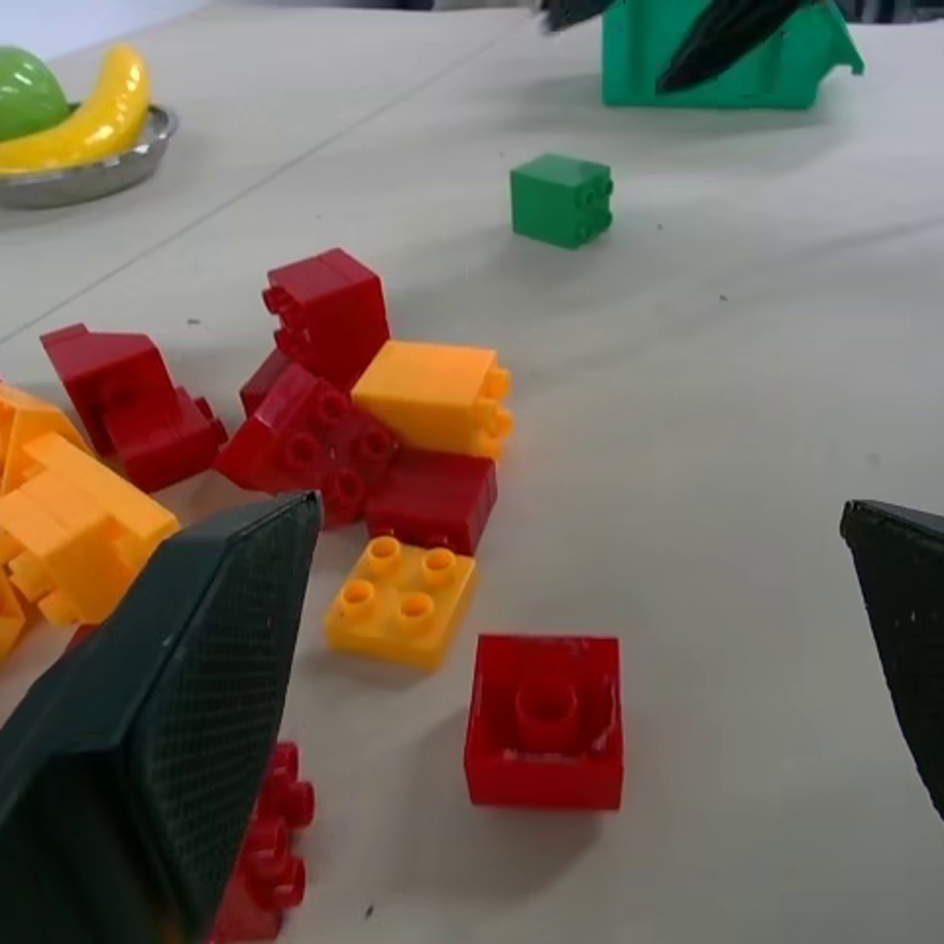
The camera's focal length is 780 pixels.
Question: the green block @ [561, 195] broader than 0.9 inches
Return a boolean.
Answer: True

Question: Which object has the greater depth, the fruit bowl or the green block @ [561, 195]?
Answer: The fruit bowl.

